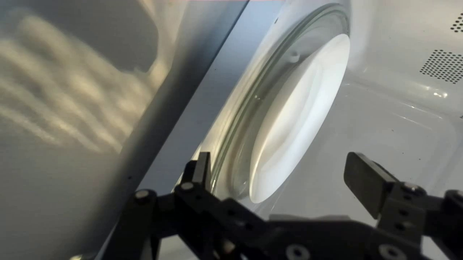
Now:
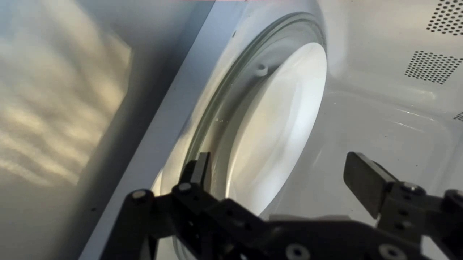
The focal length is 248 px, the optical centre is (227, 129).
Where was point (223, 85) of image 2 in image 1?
[261, 69]
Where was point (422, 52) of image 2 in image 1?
[441, 51]
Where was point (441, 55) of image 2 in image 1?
[459, 55]
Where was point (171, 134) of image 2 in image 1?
[210, 112]
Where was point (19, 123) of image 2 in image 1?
[83, 91]
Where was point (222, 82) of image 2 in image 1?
[260, 66]
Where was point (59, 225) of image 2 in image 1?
[101, 189]
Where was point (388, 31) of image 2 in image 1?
[412, 29]
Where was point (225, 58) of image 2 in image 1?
[266, 43]
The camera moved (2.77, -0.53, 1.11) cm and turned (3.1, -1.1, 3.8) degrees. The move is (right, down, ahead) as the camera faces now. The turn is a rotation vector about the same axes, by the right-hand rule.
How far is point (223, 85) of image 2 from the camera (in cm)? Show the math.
Same point in image 1: (261, 69)
Lens distortion: small
Without the rotation = (261, 69) rotated by (-3.1, 1.1, -3.8) degrees = (262, 81)
Shift in x = 262 − 223 = 39 px
Pixels from centre = 262 − 227 = 35 px
Depth = (focal length × move right − pixels from centre × move ahead) ÷ shift = (248 × 2.77 − 35 × 1.11) ÷ 39 = (686.96 − 38.85) ÷ 39 = 648.11 ÷ 39 = 16.6 cm
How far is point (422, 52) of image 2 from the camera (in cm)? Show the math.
Same point in image 1: (441, 51)
Lens distortion: small
Without the rotation = (441, 51) rotated by (-3.1, 1.1, -3.8) degrees = (440, 50)
Shift in x = 440 − 422 = 18 px
Pixels from centre = 440 − 227 = 213 px
Depth = (focal length × move right − pixels from centre × move ahead) ÷ shift = (248 × 2.77 − 213 × 1.11) ÷ 18 = (686.96 − 236.43) ÷ 18 = 450.53 ÷ 18 = 25.0 cm
